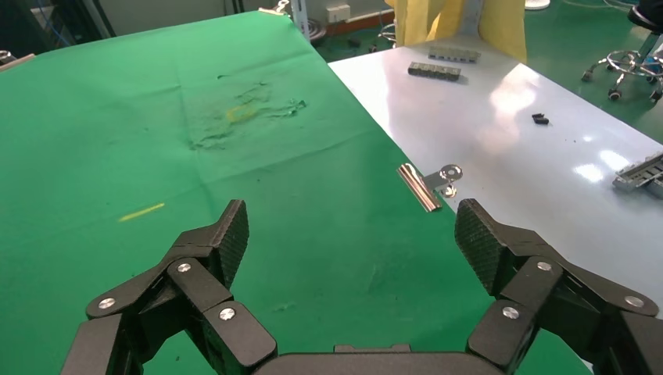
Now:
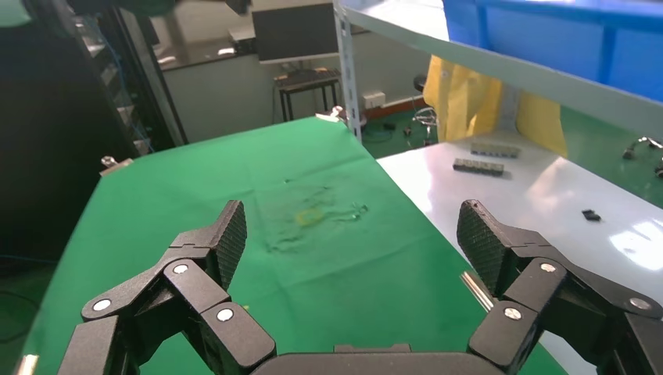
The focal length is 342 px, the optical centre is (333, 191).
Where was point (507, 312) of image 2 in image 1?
on the gripper
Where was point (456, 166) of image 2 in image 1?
[411, 70]
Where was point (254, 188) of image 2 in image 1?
[181, 85]
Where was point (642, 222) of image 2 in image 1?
[588, 125]
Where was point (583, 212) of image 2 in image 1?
[533, 116]
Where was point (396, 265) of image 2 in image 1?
[330, 159]
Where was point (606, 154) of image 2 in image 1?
[567, 76]
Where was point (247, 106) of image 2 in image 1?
[195, 14]
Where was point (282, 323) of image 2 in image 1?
[201, 218]
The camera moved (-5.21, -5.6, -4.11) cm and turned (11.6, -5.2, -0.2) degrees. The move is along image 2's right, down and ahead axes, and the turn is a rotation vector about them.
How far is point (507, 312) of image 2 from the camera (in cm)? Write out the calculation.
Match in image 1: it moves with the camera, so can't triangulate
Estimated depth: about 8.0 cm
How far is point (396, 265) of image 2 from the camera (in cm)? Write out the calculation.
Match in image 1: (330, 159)
Lens distortion: small
Corrected for the turn = (330, 159) rotated by (-11.6, 5.2, 0.2) degrees = (361, 229)
Disparity in y = 229 - 265 = -36 px
Pixels from centre = 229 - 191 = 38 px
Depth = (focal length * move down - pixels from centre * move ahead) / disparity = (342 * (-5.6) - 38 * (-4.11)) / (-36) = (-1915.2 - (-156.18)) / (-36) = -1759.02 / (-36) = 48.9 cm
